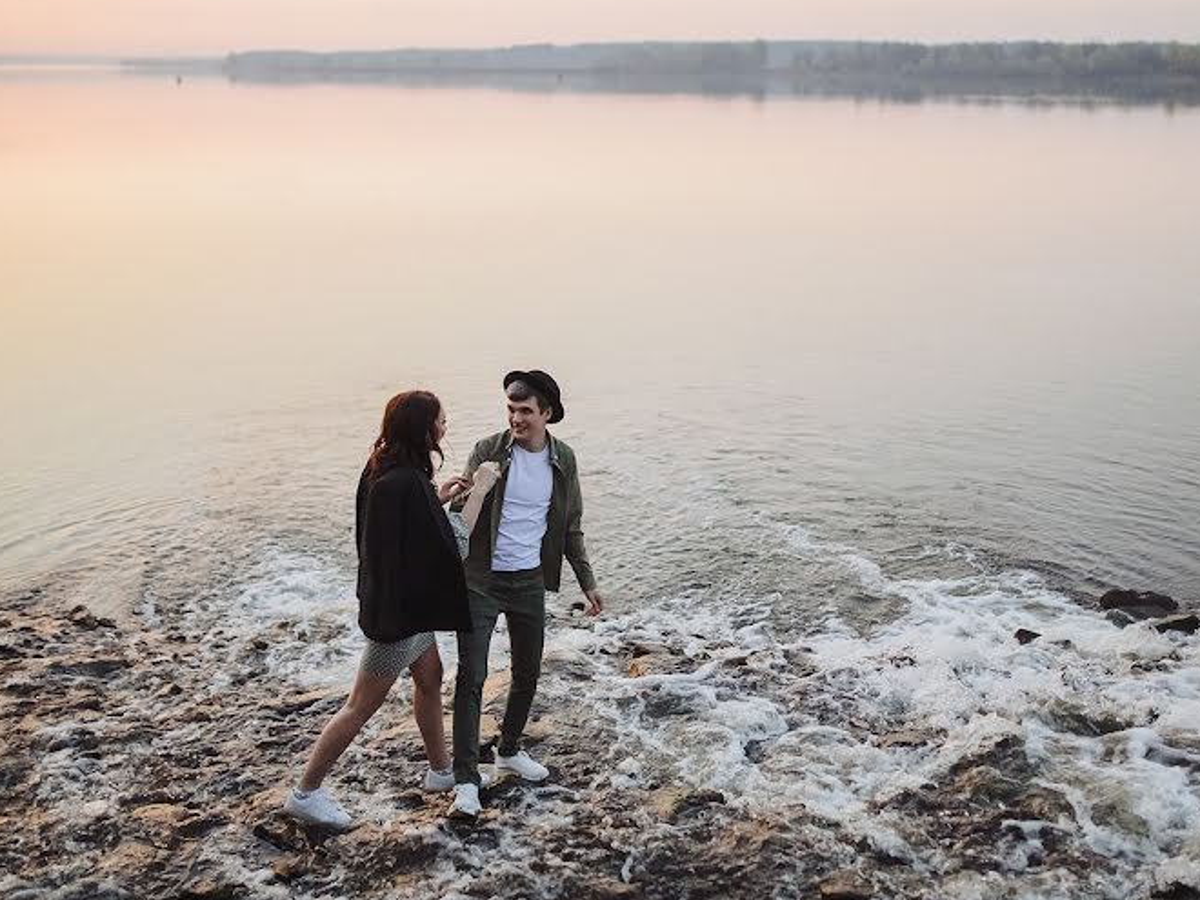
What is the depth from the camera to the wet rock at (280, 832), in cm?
729.7
